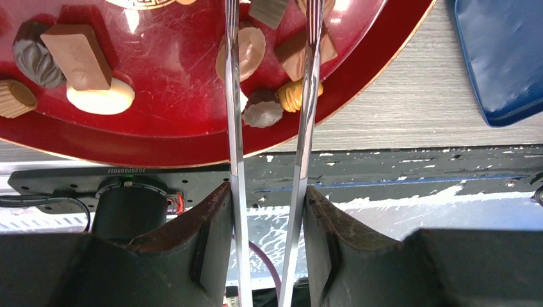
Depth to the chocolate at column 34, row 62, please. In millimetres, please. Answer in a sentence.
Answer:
The picture puts the chocolate at column 34, row 62 at a depth of 147 mm.
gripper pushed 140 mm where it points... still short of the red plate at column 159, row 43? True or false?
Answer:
false
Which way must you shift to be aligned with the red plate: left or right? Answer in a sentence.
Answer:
Relative to my fingers, the red plate is on my left.
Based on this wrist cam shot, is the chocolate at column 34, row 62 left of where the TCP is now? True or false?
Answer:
true
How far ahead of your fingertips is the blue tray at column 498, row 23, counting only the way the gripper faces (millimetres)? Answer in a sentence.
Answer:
Measured along the approach axis, the fingertips are short of the blue tray by 101 mm.
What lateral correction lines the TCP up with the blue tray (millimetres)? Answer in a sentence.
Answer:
The left/right gap between the gripper fingers and the blue tray measures 153 mm right.
